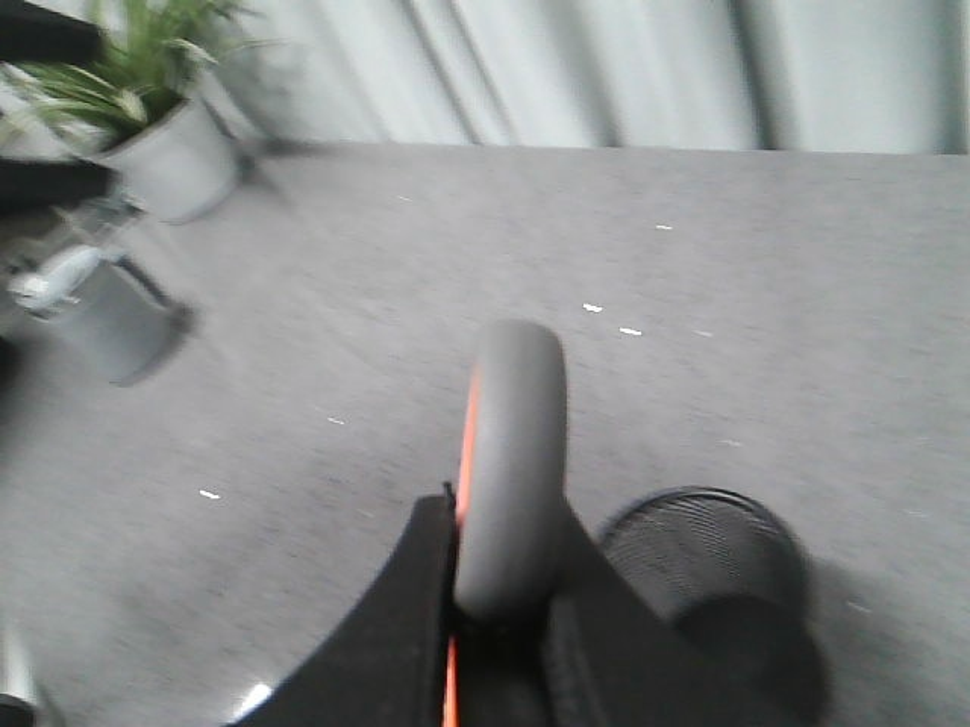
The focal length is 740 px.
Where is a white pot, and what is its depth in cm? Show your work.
Location: (179, 165)
Edge pixels: (134, 194), (225, 137)
Size in the image = sqrt((225 - 134)^2 + (194 - 137)^2) = 107 px
Actual size: about 14.5 cm
Depth = focal length * actual size / size in the image = 740 * 14.5 / 107 = 100.3 cm
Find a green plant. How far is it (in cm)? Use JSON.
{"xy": [99, 105], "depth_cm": 92.9}
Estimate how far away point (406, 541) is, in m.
0.096
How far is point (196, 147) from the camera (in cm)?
100.1
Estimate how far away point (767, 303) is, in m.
0.498
